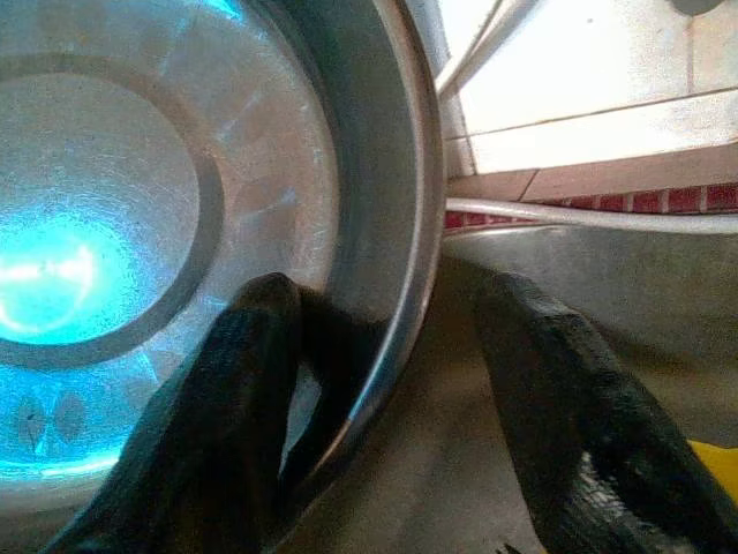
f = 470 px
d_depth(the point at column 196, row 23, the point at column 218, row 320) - 37 mm.
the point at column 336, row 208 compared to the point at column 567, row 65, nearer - The point at column 336, row 208.
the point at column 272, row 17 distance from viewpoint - 105 mm.
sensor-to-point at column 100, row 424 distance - 107 mm.
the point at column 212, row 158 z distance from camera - 112 mm.
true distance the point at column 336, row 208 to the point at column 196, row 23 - 56 mm.
